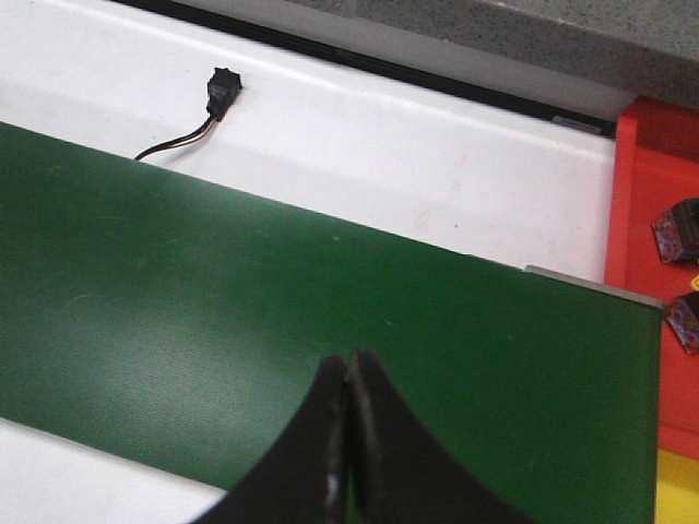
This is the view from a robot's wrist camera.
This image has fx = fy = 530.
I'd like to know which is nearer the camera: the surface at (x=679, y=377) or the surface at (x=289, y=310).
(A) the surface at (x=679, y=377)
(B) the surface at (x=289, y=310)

B

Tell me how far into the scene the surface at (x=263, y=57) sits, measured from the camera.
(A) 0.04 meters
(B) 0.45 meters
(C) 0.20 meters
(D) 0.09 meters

B

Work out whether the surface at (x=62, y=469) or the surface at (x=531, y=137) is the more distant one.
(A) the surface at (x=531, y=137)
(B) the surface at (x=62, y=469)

A

